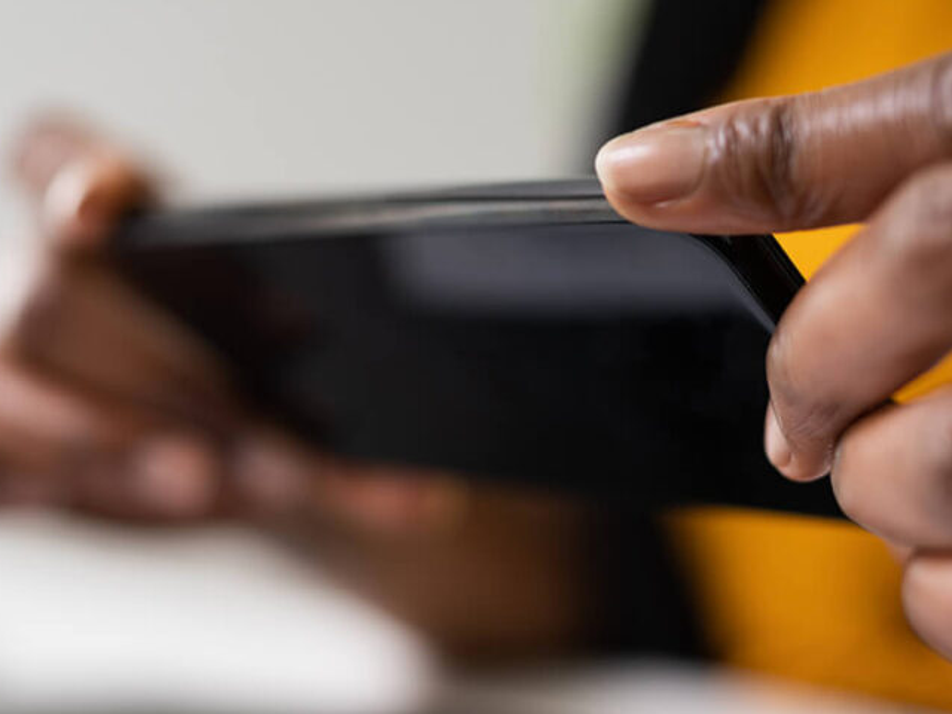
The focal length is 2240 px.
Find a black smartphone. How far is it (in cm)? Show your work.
Pixel: (490, 338)
Edge pixels: (112, 253), (824, 485)
Size in the image = √((824 − 112)² + (485 − 253)²) = 749 px
True size ≈ 13.0 cm
Depth = focal length × true size ÷ size in the image = 2240 × 13.0 ÷ 749 = 38.9 cm
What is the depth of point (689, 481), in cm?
36.4
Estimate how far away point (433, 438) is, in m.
0.436
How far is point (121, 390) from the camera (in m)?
0.510
